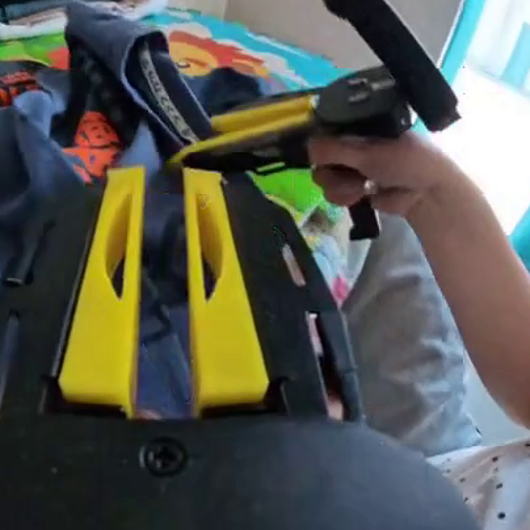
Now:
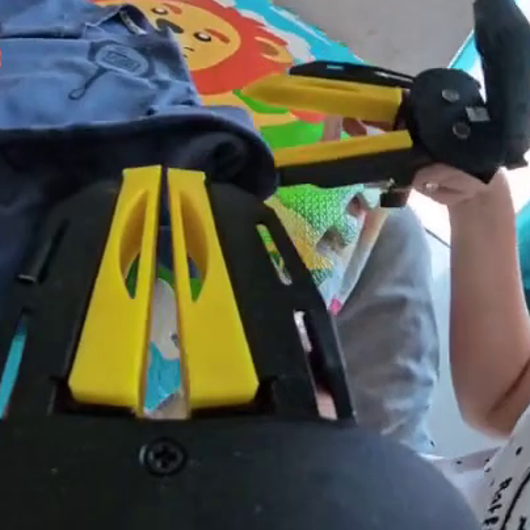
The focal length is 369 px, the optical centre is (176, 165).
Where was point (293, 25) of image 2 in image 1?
[269, 46]
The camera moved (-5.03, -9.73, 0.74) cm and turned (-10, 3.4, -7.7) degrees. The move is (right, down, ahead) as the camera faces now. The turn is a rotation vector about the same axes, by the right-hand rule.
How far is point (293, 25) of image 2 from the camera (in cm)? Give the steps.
Same point in image 1: (269, 46)
Lens distortion: too large to triangulate
Depth ≈ 90.1 cm
